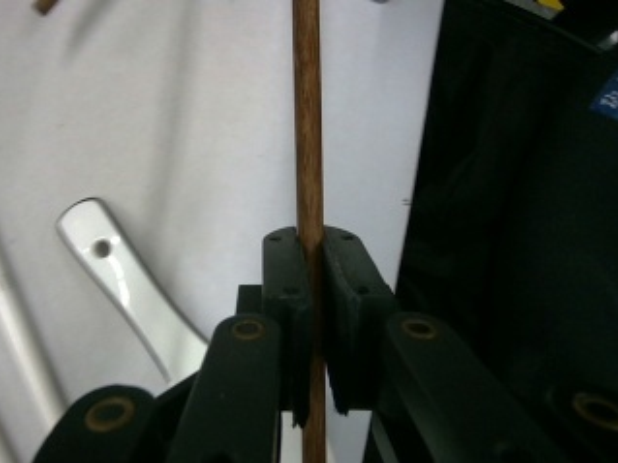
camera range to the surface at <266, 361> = 6.4 centimeters
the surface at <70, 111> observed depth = 14.2 centimeters
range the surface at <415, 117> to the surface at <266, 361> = 14.8 centimeters
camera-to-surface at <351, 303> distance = 7.8 centimeters
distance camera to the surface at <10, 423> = 12.9 centimeters
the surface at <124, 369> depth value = 14.1 centimeters
